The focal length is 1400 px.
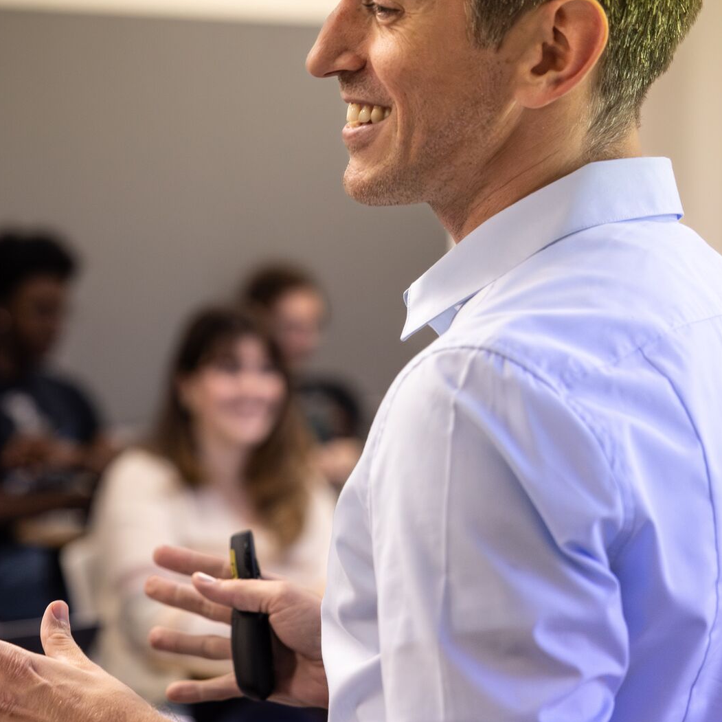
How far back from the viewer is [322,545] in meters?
3.42

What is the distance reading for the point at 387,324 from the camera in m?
4.89

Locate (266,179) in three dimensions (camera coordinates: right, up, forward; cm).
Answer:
(-31, 59, 458)

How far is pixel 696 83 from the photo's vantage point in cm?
535

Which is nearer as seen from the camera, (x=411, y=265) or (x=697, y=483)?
(x=697, y=483)

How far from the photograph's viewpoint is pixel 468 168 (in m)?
0.99

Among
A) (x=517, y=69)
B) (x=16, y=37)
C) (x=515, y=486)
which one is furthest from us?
(x=16, y=37)

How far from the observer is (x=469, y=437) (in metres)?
0.80

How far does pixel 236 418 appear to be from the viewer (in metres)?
3.40

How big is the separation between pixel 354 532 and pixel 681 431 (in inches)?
8.6

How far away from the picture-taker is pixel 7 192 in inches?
161

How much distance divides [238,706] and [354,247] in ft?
7.26

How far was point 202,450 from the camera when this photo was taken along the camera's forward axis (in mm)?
3451

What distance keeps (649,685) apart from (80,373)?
358 centimetres

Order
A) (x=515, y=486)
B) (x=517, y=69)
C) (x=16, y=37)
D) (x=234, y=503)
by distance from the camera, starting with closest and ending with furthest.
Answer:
1. (x=515, y=486)
2. (x=517, y=69)
3. (x=234, y=503)
4. (x=16, y=37)

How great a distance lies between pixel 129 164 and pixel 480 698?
369cm

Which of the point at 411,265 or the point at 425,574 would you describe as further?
the point at 411,265

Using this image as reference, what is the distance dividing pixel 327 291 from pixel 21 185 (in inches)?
44.5

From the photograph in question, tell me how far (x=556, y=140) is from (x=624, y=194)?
61 millimetres

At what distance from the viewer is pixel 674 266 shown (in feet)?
3.09

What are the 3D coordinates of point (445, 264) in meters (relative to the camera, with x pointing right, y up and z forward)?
(0.06, 0.07, 1.01)

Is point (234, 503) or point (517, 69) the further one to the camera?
point (234, 503)

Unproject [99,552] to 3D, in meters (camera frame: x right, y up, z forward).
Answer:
(-0.63, -0.46, 3.37)
